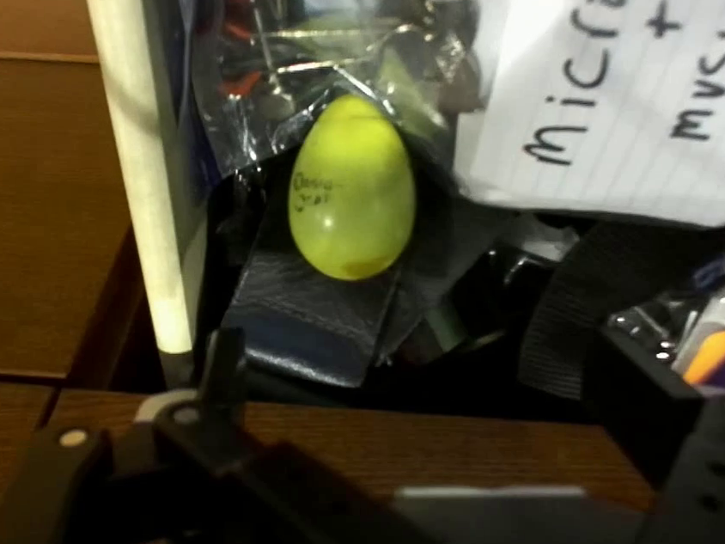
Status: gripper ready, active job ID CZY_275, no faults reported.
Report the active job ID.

The active job ID is CZY_275.

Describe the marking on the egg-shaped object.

It has small, dark handwritten lettering on its left side.

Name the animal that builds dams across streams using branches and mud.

The beaver builds dams across streams using branches and mud.

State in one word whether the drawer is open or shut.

Open

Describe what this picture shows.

An open drawer holds a yellow-green plastic egg, dark pouch-like items, clear plastic bags and a handwritten paper, with parts of a dark gripper at the bottom of the view.

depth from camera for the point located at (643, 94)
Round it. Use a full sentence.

From the lens, the point located at (643, 94) is about 0.16m away.

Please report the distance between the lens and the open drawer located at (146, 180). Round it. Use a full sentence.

From where the picture was taken, the open drawer located at (146, 180) is about 0.16m away.

